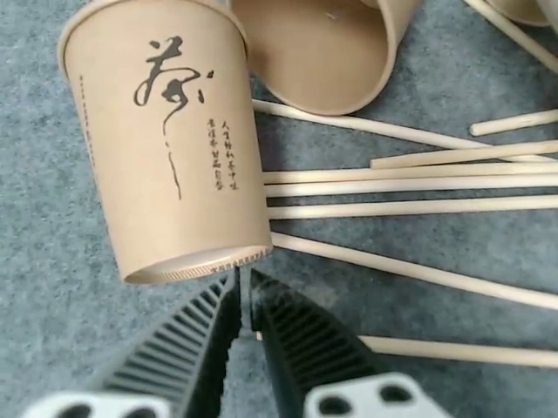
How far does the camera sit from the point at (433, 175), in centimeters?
13.3
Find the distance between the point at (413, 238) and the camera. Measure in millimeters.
132
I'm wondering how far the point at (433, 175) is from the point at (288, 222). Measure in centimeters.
5.1
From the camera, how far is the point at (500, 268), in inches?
5.1
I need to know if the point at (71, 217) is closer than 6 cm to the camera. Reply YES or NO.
NO
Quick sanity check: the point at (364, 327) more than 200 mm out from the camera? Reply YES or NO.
NO
